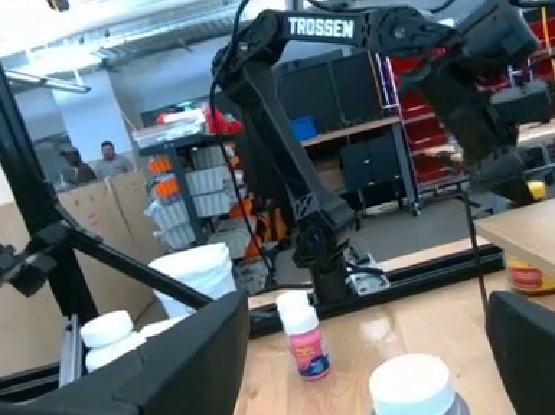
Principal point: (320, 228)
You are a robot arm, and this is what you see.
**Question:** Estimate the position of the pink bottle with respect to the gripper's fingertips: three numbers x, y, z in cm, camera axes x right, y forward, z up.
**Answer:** (-4.0, 42.0, -7.6)

